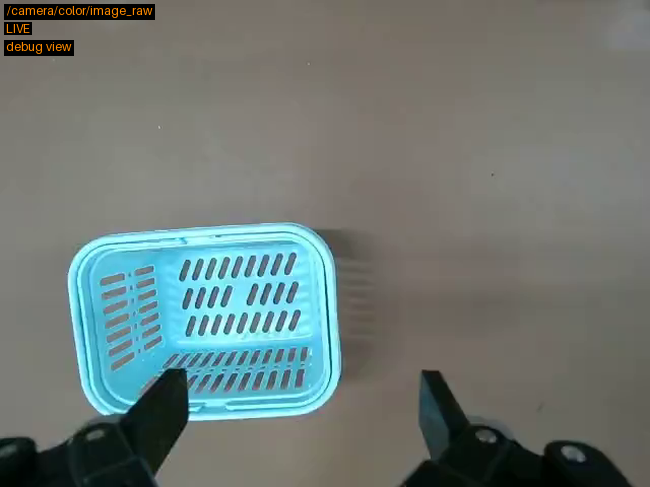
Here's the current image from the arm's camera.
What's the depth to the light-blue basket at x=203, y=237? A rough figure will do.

Around 47 cm

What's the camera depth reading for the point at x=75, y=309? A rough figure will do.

Around 47 cm

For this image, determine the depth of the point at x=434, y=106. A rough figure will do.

Around 61 cm

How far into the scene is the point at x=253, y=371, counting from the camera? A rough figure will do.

Around 56 cm

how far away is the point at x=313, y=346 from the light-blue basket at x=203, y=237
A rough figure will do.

Around 26 cm

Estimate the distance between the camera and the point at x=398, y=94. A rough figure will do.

Around 61 cm

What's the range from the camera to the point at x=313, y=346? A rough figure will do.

Around 62 cm

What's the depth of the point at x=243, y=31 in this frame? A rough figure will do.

Around 61 cm

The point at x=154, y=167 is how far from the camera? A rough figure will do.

Around 64 cm

